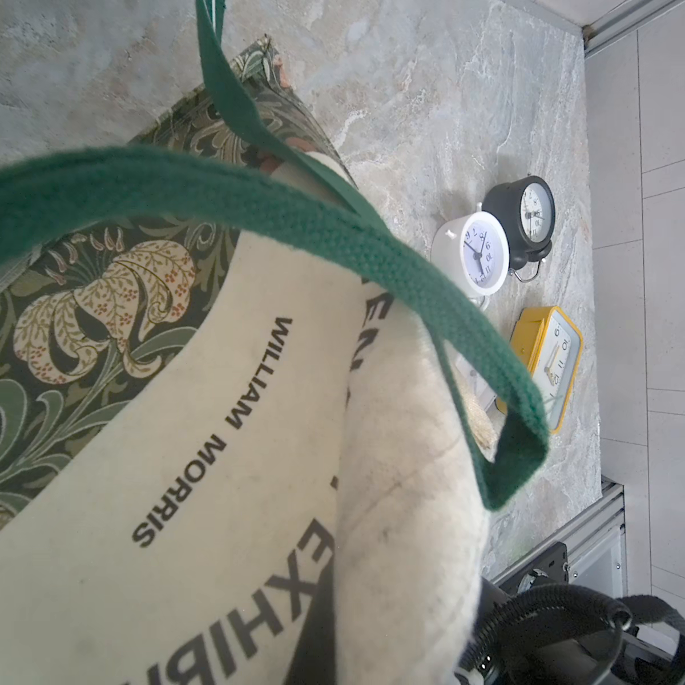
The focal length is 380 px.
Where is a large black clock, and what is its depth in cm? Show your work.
Location: (518, 203)
Edge pixels: (508, 183), (543, 258)
Size in the image = √((543 - 508)² + (258 - 183)²) = 83 px
Physical size ≈ 10.2 cm
Distance from the camera = focal length × physical size / size in the image = 380 × 10.2 / 83 = 46.7 cm
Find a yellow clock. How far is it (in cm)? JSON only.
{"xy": [545, 341], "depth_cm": 52.2}
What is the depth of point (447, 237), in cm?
43.3
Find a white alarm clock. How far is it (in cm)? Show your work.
Location: (469, 253)
Edge pixels: (445, 222), (504, 279)
Size in the image = √((504 - 445)² + (279 - 222)²) = 82 px
Physical size ≈ 9.5 cm
Distance from the camera = focal length × physical size / size in the image = 380 × 9.5 / 82 = 44.0 cm
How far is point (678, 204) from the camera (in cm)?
56.3
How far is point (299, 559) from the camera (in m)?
0.08
